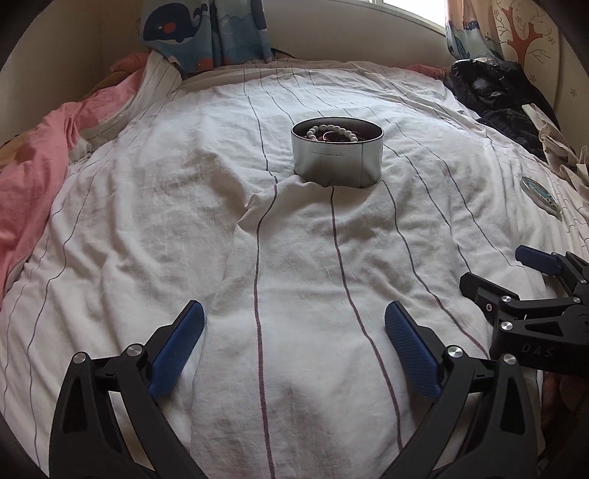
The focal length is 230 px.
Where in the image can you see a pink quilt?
[33,165]

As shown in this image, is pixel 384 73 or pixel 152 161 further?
pixel 384 73

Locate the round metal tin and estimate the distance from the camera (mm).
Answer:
(337,158), 187 mm

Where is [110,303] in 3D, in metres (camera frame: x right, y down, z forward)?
(-0.114, 0.039, 0.104)

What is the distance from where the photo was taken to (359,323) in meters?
0.11

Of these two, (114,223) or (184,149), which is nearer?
(114,223)

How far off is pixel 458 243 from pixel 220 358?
0.627ft

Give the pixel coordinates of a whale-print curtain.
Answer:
(198, 29)

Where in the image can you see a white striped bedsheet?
(154, 228)

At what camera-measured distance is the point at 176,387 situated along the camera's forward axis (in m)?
0.07

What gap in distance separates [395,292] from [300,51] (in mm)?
1107

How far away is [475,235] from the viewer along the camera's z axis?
0.16 meters

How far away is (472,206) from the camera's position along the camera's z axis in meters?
0.19

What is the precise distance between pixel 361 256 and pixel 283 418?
0.11m

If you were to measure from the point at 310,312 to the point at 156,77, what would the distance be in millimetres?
774

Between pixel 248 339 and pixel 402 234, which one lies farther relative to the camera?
pixel 402 234

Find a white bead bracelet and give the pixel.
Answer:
(334, 128)

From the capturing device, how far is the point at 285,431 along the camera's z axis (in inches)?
2.45

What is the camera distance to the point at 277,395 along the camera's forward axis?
0.240 feet

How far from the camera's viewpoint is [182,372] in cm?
7.9

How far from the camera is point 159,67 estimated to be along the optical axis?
475mm

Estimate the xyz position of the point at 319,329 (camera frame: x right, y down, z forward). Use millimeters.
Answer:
(14, 45, 109)
